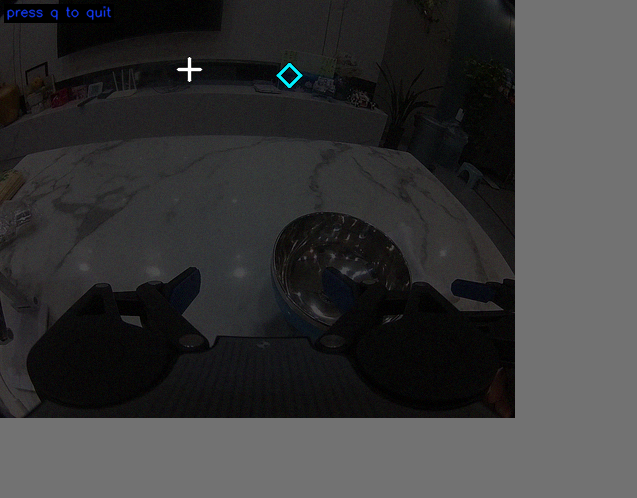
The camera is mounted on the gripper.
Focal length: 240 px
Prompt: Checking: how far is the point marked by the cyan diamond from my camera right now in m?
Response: 1.39

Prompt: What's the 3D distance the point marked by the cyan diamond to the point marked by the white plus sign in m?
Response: 0.67

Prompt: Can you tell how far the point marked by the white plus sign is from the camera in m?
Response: 1.35

